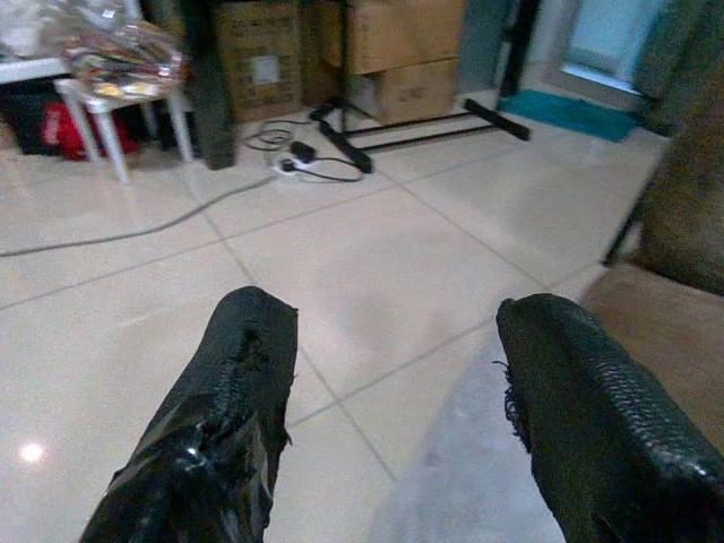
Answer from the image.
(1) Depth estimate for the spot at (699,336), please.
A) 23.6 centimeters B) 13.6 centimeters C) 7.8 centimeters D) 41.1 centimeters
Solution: D
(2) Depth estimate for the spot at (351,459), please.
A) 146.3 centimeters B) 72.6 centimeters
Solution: B
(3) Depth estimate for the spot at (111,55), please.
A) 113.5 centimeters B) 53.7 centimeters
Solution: A
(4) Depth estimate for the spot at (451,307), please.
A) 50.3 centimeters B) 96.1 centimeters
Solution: B
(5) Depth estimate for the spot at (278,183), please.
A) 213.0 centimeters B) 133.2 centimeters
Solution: B
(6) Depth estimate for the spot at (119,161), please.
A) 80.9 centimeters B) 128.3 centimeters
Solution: B
